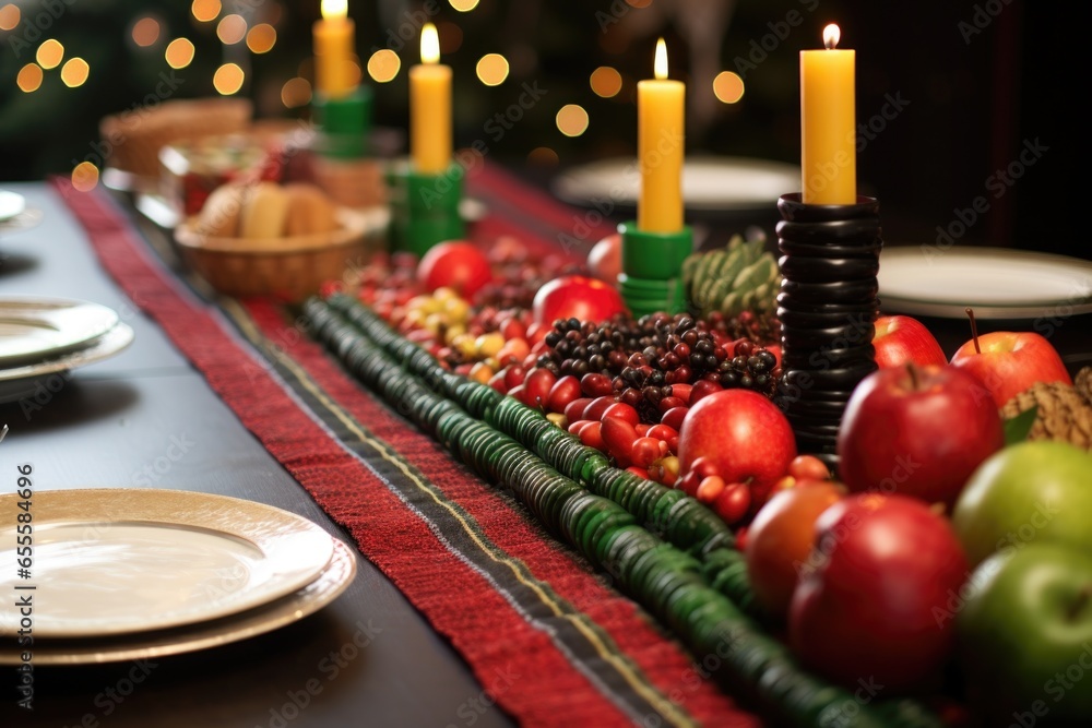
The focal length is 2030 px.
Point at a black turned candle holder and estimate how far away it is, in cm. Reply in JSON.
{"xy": [825, 313], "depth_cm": 105.6}
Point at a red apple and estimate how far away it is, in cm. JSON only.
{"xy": [879, 594], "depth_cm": 88.7}
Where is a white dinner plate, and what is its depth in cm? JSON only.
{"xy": [696, 183], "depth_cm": 181.9}
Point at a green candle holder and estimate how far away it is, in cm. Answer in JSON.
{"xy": [424, 207], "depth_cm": 162.6}
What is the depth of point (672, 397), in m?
1.125
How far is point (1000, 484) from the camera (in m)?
0.917
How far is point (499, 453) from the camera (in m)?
1.137
